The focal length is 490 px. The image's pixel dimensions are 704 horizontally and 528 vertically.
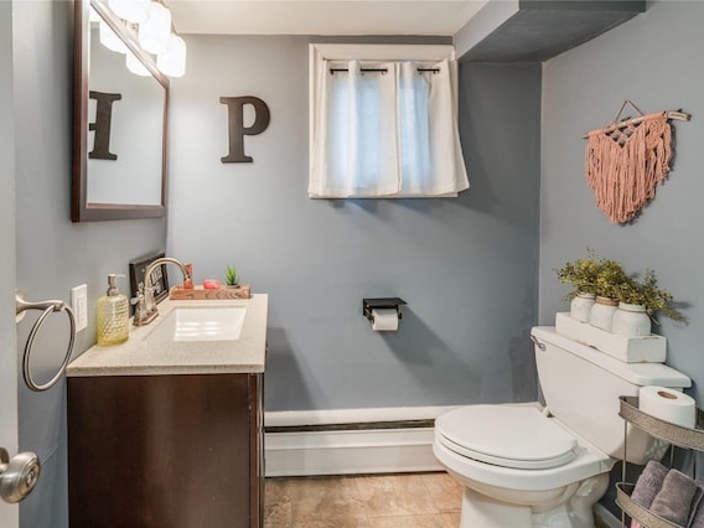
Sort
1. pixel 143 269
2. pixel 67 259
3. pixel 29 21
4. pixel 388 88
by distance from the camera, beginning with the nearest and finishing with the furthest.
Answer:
1. pixel 29 21
2. pixel 67 259
3. pixel 143 269
4. pixel 388 88

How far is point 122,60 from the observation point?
1.55 meters

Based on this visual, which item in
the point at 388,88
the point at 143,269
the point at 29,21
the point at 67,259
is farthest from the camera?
the point at 388,88

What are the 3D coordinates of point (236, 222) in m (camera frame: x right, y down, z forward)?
(-0.55, -0.20, 2.33)

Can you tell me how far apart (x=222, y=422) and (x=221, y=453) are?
0.26 feet

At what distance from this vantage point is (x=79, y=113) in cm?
126

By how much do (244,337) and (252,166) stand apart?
1.11m

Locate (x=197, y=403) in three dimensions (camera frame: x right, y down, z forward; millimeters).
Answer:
(-381, 345, 1216)

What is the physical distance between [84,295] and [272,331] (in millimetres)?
1131

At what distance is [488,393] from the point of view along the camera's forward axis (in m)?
2.49

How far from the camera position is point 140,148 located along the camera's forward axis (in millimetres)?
1815

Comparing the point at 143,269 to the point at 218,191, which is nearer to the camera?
the point at 143,269

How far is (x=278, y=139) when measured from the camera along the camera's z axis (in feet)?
7.62

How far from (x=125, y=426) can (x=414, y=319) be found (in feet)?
4.96

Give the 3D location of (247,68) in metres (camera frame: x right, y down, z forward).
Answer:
(-0.49, -0.91, 2.29)

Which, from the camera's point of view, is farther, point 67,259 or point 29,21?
point 67,259

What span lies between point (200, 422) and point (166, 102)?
4.94 ft

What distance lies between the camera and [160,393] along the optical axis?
121cm

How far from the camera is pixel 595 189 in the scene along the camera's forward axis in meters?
1.96

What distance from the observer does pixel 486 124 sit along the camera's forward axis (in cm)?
240

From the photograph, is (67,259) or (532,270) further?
(532,270)

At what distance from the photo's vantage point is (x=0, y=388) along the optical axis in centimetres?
62

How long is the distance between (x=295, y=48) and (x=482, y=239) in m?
1.29
